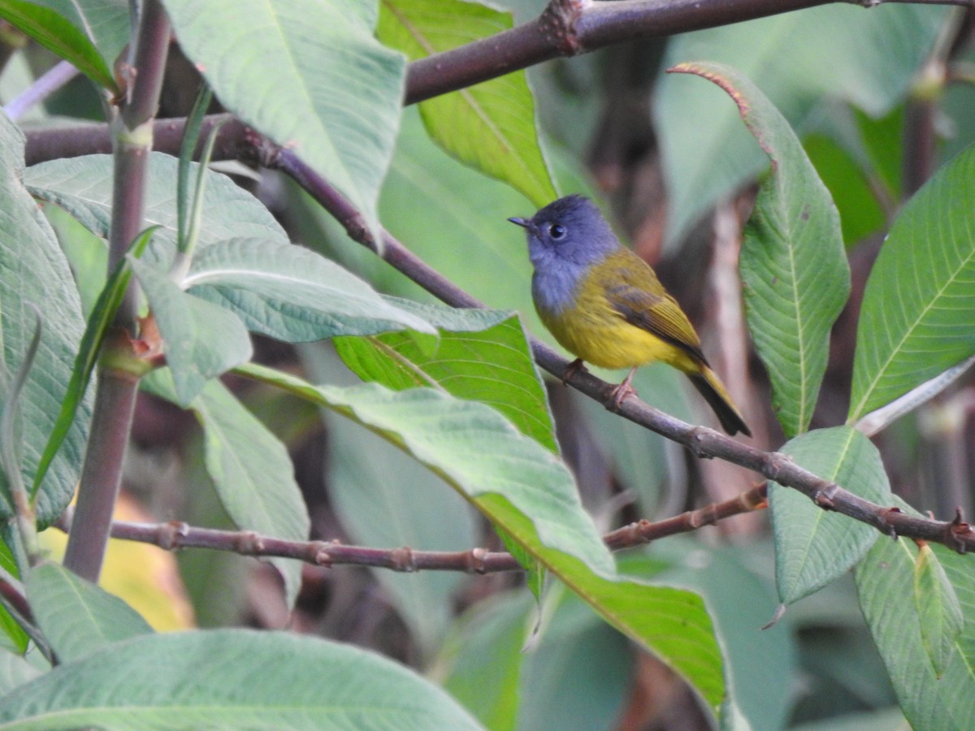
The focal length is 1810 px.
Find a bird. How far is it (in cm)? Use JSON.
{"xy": [611, 303], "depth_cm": 63.3}
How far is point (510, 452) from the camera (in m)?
0.32
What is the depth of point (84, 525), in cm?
32.3
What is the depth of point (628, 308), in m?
0.63
